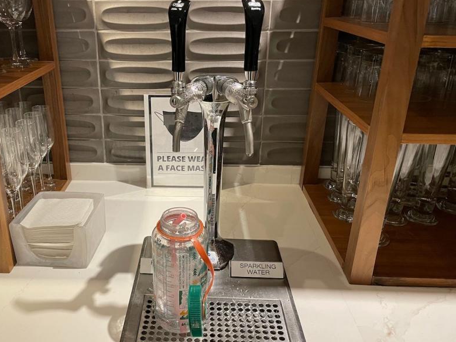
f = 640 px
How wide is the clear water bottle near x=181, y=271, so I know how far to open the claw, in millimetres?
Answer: 93 mm
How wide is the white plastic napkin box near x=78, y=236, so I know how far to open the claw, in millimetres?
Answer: 147 mm
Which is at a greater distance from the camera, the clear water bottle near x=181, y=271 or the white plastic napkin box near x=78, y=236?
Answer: the white plastic napkin box
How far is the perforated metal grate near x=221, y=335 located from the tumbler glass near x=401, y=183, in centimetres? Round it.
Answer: 50 cm
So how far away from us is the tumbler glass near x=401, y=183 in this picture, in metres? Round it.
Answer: 1.27 m
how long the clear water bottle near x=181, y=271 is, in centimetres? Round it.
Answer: 19 cm
